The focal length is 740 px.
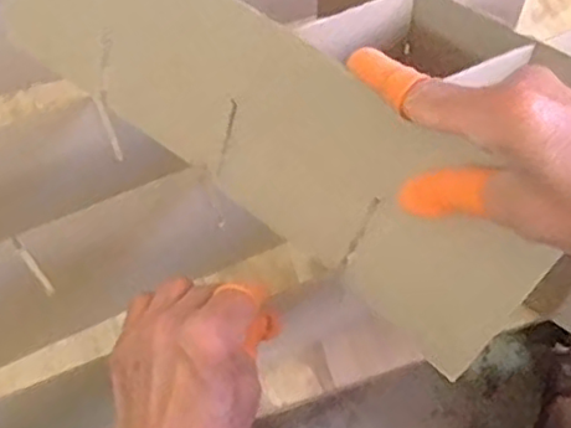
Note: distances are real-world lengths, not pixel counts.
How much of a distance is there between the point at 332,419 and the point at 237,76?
527 millimetres

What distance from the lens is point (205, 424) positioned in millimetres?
335

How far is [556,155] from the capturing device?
27.0cm

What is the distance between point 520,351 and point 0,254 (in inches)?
24.87

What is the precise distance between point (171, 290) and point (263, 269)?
0.172 meters

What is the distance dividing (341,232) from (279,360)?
147 millimetres

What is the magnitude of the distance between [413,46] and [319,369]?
24.7 centimetres

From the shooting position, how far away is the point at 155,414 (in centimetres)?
33.9

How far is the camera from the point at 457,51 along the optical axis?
52.1 cm

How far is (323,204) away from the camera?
40.1 cm

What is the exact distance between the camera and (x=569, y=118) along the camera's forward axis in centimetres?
27.3

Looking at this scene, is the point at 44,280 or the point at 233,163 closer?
the point at 233,163

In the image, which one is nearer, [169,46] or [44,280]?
[169,46]

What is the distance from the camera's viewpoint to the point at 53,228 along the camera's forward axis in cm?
43.7

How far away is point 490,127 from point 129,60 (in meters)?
0.227

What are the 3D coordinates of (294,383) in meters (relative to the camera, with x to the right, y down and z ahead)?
(0.006, 0.114, 0.509)

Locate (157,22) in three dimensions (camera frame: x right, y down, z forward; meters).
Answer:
(-0.069, -0.102, 0.390)

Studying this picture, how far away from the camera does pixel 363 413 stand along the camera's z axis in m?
0.811

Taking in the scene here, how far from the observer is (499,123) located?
0.278 m

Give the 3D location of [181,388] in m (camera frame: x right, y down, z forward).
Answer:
(-0.046, 0.077, 0.335)
